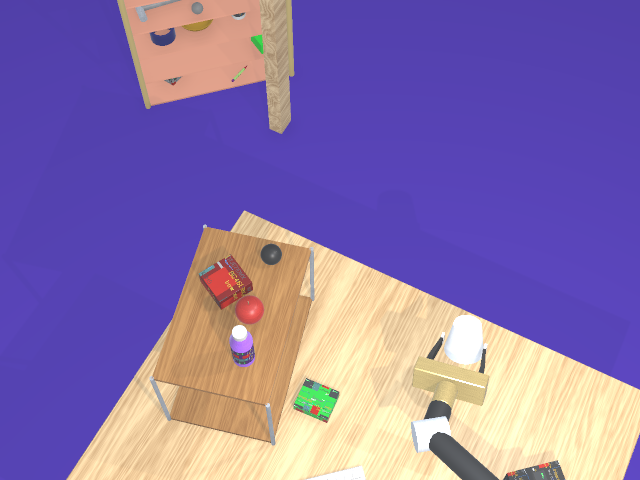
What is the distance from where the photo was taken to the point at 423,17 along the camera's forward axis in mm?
3844

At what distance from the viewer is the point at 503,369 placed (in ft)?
7.16

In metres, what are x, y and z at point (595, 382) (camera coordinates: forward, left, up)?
(2.166, -0.652, -0.337)

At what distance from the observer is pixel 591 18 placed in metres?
3.84

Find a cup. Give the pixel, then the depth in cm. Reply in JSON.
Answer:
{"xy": [465, 340], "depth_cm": 195.6}

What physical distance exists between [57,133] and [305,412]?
1915mm

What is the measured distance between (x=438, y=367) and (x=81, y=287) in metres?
1.72

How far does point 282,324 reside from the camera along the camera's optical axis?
1959 millimetres

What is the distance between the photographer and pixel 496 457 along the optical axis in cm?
207.7

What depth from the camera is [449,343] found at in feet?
6.53

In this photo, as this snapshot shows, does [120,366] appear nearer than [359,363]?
No

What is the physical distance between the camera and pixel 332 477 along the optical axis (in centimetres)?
203.7

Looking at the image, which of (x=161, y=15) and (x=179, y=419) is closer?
(x=179, y=419)

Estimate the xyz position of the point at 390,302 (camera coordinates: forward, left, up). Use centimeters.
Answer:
(227.1, -17.5, -15.5)

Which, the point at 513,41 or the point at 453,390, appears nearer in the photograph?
the point at 453,390

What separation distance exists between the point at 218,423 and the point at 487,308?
1354mm

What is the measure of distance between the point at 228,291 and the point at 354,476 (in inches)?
19.88

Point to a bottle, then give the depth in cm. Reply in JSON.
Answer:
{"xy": [242, 346], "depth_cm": 182.7}

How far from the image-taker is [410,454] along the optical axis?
2.08 metres
